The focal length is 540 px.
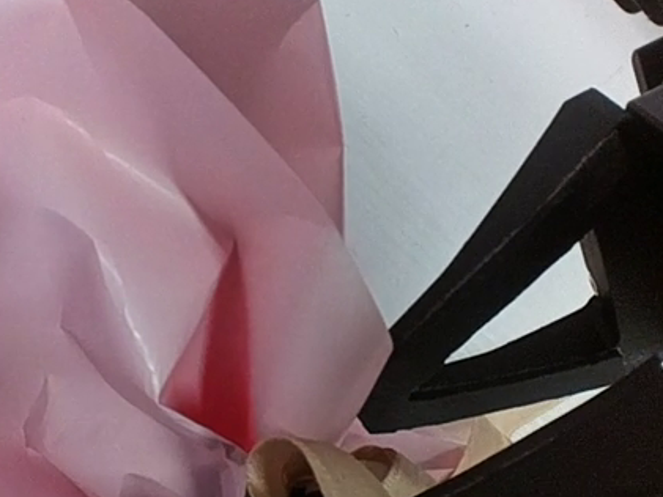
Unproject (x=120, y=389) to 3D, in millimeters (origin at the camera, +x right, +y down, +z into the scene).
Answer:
(-34, 23, 81)

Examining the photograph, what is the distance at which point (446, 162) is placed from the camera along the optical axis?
0.665 ft

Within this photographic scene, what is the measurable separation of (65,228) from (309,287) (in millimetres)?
40

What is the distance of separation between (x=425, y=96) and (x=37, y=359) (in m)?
0.175

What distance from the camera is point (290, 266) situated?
88 millimetres

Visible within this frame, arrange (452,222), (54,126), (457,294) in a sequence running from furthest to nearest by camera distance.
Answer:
1. (452,222)
2. (457,294)
3. (54,126)

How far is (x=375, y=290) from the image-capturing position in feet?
0.576

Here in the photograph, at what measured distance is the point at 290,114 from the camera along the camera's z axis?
0.114 metres

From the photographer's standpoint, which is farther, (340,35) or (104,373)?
(340,35)

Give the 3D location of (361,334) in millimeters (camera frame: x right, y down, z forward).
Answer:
(5, 15, 93)

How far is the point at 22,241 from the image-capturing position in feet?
0.239

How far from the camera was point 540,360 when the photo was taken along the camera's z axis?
4.36 inches

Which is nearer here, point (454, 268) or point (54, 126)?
point (54, 126)

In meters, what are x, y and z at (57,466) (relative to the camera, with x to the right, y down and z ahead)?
(-0.049, 0.040, 0.083)

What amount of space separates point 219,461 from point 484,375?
58mm

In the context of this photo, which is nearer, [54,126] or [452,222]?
[54,126]

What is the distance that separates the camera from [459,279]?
96mm

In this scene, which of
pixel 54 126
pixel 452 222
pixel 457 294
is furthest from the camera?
pixel 452 222

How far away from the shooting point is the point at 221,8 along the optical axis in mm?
105

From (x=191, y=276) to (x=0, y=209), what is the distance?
0.032 metres

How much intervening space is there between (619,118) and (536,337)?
0.176 ft

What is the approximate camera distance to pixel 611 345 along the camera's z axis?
0.108 metres
